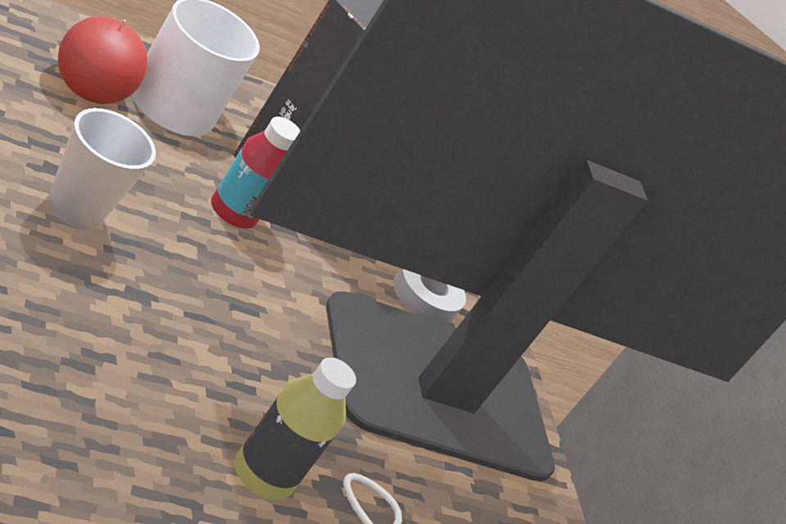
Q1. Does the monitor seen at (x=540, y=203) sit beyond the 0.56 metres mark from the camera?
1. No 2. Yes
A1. 2

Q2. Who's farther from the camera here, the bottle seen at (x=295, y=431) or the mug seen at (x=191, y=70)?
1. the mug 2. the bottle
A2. 1

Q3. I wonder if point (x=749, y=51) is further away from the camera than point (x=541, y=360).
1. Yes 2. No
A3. 2

